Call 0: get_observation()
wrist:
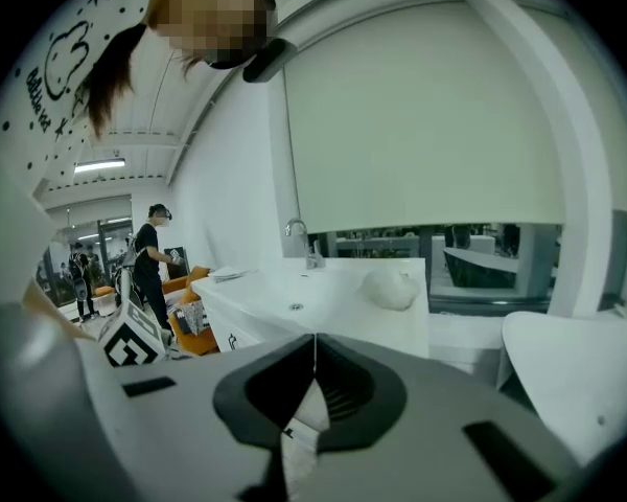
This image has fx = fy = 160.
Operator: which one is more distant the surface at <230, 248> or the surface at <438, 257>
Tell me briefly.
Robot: The surface at <230, 248> is farther.
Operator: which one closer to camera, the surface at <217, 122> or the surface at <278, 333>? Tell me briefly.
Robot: The surface at <278, 333> is nearer the lens.
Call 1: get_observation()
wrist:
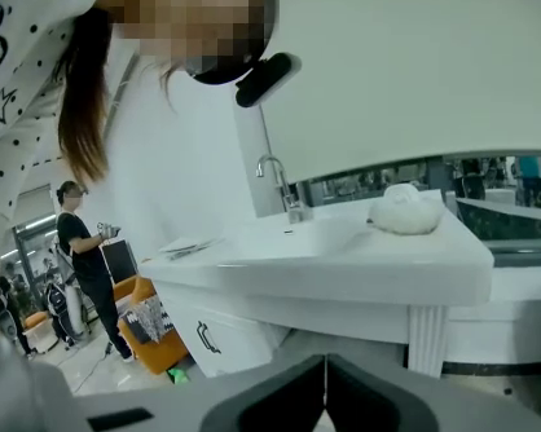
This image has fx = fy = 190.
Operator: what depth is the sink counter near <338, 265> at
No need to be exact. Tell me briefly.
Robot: About 200 mm.
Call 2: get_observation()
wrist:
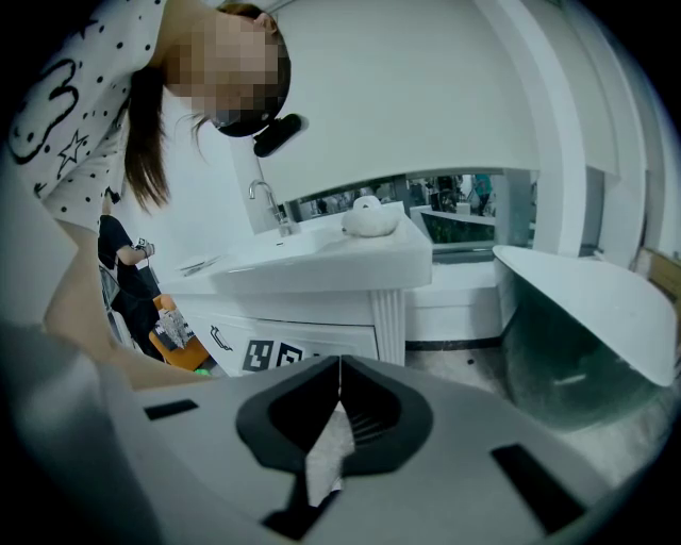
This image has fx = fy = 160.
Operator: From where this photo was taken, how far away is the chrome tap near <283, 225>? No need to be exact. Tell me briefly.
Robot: Close to 685 mm.
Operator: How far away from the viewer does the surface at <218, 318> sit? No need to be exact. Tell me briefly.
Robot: That's 455 mm.
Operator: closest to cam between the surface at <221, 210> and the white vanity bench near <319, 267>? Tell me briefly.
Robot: The white vanity bench near <319, 267>.
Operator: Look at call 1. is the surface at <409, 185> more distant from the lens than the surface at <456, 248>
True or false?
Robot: true
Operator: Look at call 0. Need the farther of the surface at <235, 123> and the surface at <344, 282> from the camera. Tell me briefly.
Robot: The surface at <235, 123> lies farther out.
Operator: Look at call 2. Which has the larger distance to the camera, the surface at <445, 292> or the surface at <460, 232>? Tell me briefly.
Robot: That would be the surface at <460, 232>.
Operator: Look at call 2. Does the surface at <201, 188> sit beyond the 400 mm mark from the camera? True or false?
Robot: true
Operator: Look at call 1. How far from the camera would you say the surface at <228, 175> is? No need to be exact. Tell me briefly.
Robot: About 1061 mm from the camera.
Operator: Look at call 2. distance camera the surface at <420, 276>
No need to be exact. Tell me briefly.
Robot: Maybe 177 mm.
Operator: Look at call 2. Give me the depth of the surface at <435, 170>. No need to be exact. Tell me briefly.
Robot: Looks like 661 mm.
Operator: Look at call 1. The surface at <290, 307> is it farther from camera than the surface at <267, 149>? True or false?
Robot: false
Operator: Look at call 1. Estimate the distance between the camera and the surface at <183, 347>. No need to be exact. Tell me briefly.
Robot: Estimated at 1033 mm.
